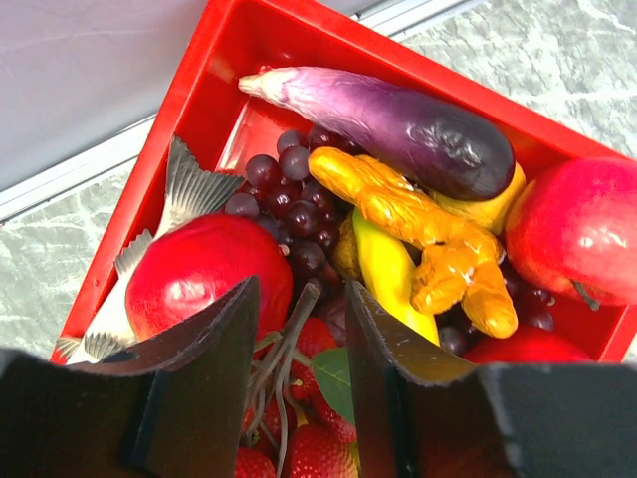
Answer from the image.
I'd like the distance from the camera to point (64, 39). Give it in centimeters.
19.2 centimeters
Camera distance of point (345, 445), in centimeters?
17.2 centimeters
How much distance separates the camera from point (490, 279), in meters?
0.189 meters
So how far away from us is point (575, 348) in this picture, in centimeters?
19.5 centimeters
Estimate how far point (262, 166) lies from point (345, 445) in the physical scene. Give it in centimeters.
15.5 centimeters
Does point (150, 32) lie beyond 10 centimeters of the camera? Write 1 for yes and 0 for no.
1
